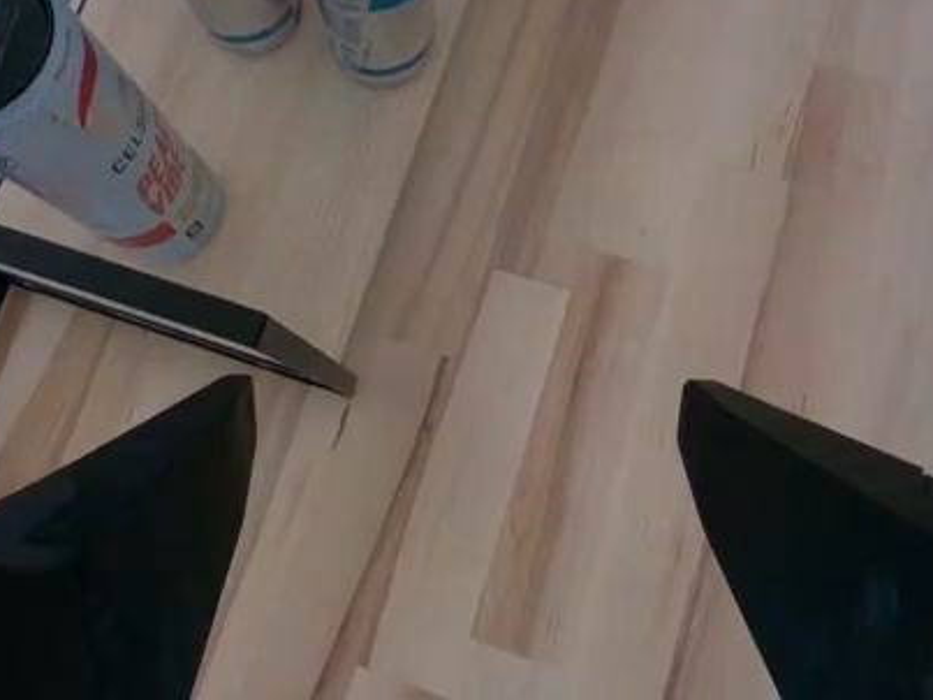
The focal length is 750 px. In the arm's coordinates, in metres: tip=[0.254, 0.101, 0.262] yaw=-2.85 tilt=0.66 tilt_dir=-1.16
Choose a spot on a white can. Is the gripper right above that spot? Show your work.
White can: pixel (1, 73)
Going straight down, the gripper lands at: (498, 494)
Gap right in the image ≈ -0.136 m
Gap up in the image ≈ 0.109 m
Image right, in the arm's axes = (cos(yaw), sin(yaw)) = (cos(-2.85), sin(-2.85)) = (-0.958, -0.287)
Image up, in the arm's axes = (-sin(yaw), cos(yaw)) = (0.287, -0.958)
Move = gap right × image right + gap up × image up = -0.136 × (-0.958, -0.287) + 0.109 × (0.287, -0.958) = (0.162, -0.065) m
Goal = tip + move = (0.254, 0.101) + (0.162, -0.065) = (0.416, 0.036) m
Distance to move = √(0.162² + (-0.065)²) = 0.175 m
Lined up (within 0.02 m)? 0.175 ≥ 0.02, so no
